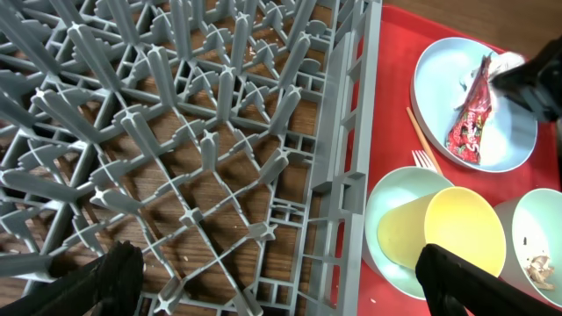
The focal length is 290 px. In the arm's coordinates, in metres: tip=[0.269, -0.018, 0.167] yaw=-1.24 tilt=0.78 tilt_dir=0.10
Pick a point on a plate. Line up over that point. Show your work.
Plate: pixel (451, 57)
Spot straight below the gripper: (237, 249)
Offset right in the picture ≈ 0.273 m
Offset up in the picture ≈ 0.248 m
Picture right, in the arm's axes = (cos(yaw), sin(yaw)) = (cos(-1.24), sin(-1.24)) = (0.325, -0.946)
Picture up, in the arm's axes = (-sin(yaw), cos(yaw)) = (0.946, 0.325)
Move = offset right × picture right + offset up × picture up = 0.273 × (0.325, -0.946) + 0.248 × (0.946, 0.325) = (0.323, -0.178) m
Target = tip + move = (0.269, -0.018) + (0.323, -0.178) = (0.592, -0.196) m
Distance to move = √(0.323² + (-0.178)²) = 0.369 m
Lined up already (within 0.02 m)? 0.369 ≥ 0.02, so no
